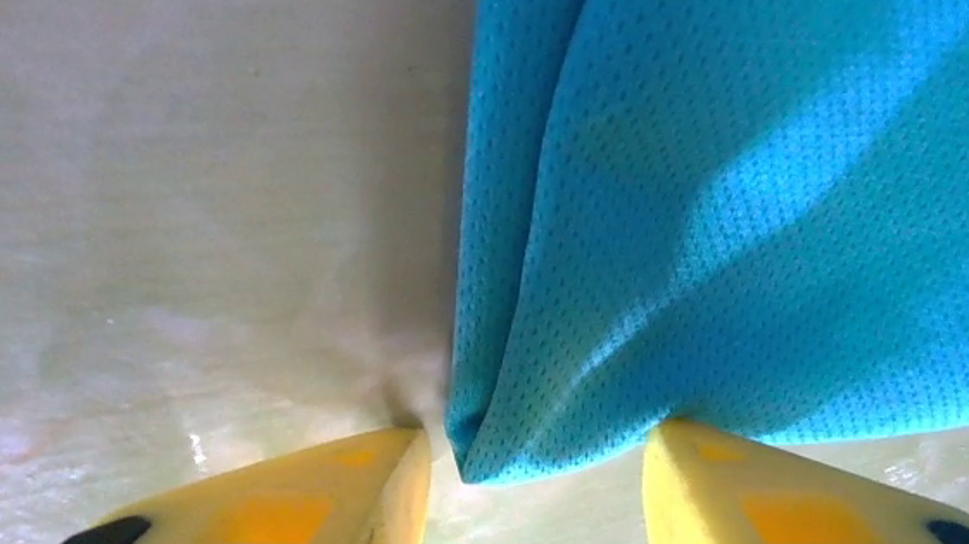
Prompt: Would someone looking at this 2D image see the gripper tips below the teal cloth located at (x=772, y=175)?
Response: yes

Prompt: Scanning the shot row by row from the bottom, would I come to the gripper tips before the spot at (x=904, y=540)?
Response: no

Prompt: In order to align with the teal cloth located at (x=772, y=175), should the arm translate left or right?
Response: right

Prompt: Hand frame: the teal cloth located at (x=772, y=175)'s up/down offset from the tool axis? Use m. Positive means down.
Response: -0.034

